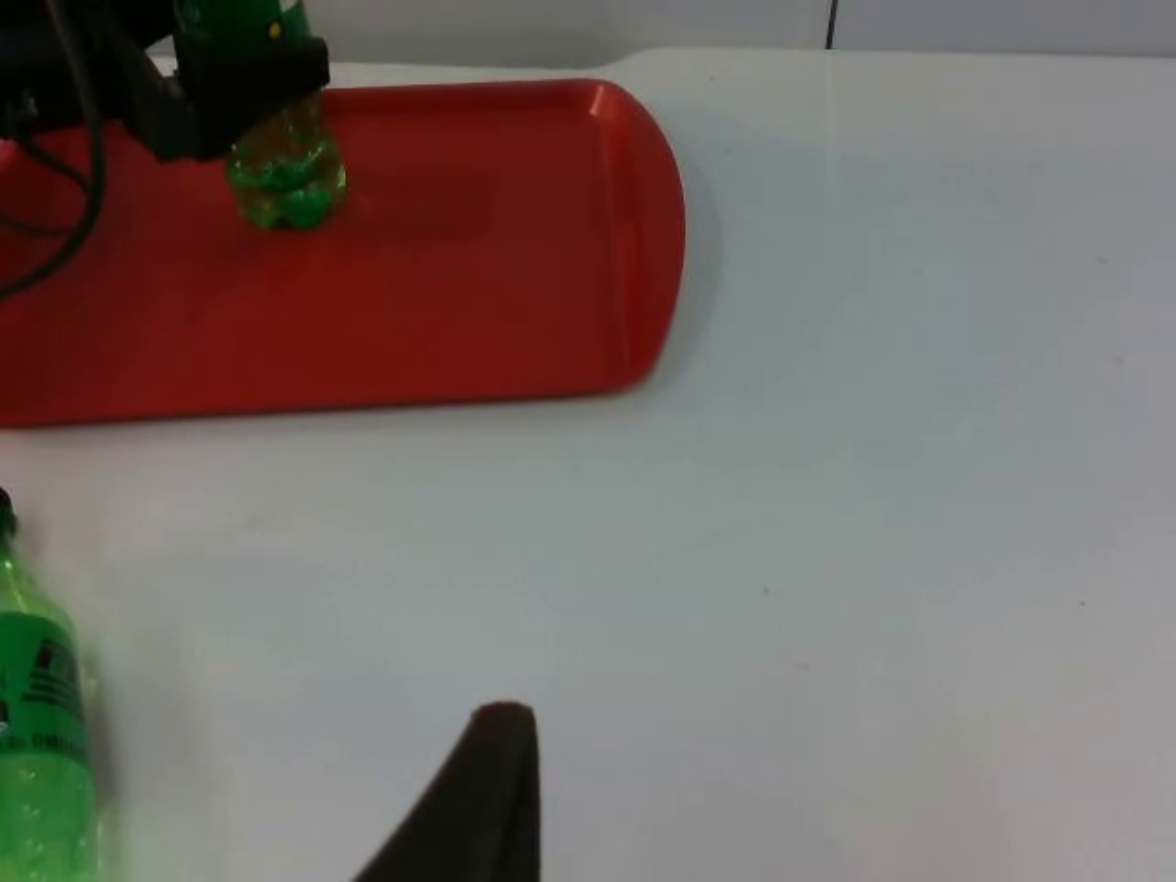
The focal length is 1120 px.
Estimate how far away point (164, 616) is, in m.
0.461
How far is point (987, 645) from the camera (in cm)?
44.1
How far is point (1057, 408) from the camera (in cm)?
51.9
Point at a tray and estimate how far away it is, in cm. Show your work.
Pixel: (443, 296)
Opposite edges: (67, 265), (687, 229)
Size in pixels = √((687 − 67)² + (265 − 229)²) = 621 px
Physical size ≈ 32.9 cm
Distance = focal length × physical size ÷ size in pixels = 1120 × 32.9 ÷ 621 = 59.3 cm
